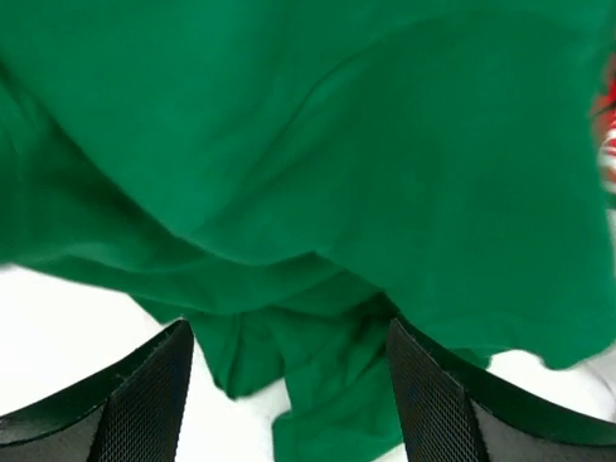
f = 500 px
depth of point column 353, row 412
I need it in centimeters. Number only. 35.2
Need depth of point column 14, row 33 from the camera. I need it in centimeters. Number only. 12.3
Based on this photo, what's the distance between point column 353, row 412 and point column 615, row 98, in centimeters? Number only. 28.7
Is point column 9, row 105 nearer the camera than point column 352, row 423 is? yes
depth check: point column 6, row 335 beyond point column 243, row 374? yes
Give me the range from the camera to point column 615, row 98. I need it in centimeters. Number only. 35.2
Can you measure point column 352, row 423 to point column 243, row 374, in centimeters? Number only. 9.0
